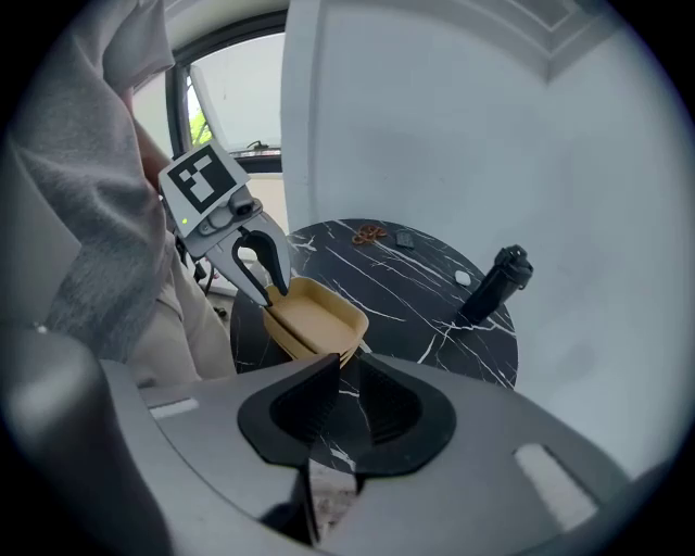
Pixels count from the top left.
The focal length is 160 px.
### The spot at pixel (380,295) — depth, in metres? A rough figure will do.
0.41 m.

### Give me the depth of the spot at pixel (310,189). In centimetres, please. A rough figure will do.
64 cm.

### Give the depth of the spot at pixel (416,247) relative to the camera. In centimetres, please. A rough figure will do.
61 cm.

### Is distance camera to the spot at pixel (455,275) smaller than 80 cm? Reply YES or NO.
YES.

